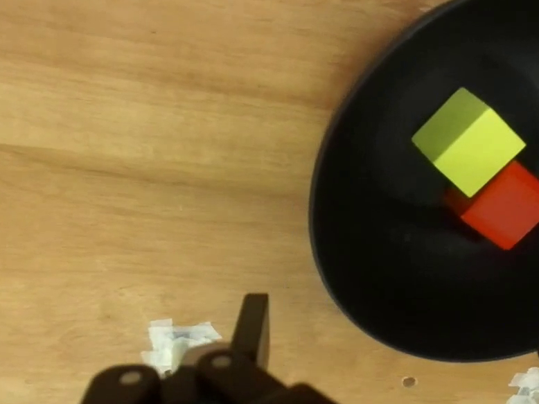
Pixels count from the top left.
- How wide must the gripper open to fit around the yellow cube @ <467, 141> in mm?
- 41 mm
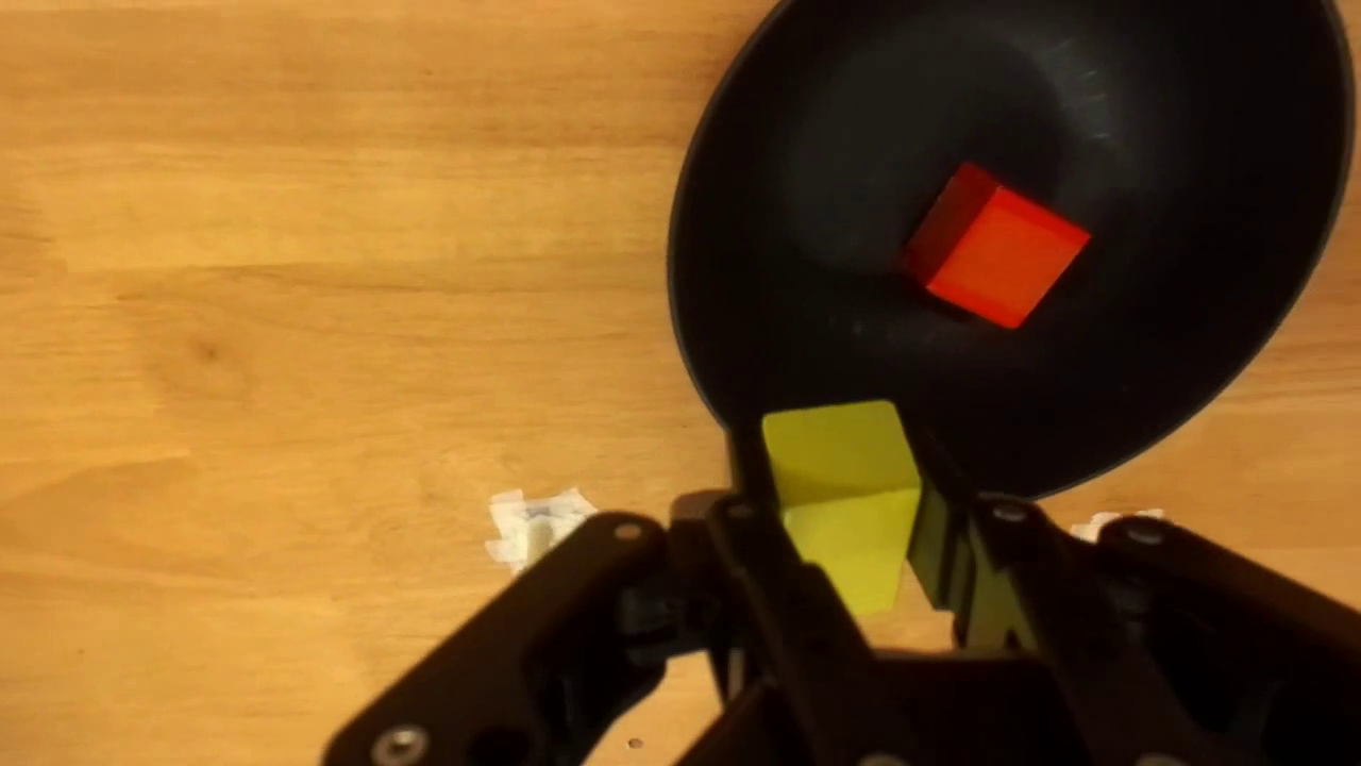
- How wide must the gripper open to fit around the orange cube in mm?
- 44 mm
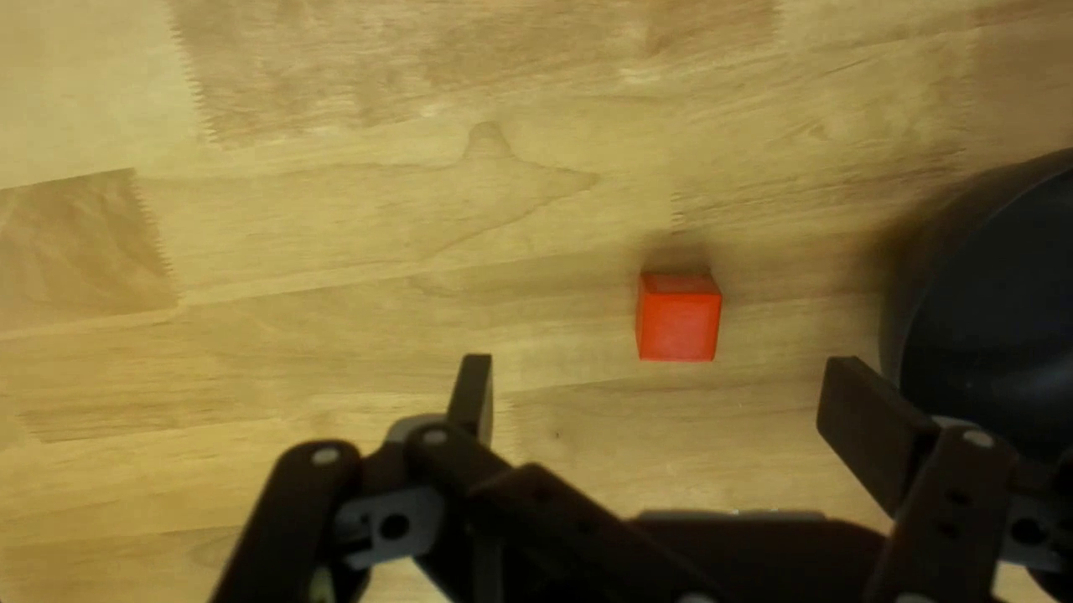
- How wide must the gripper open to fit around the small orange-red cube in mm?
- 39 mm
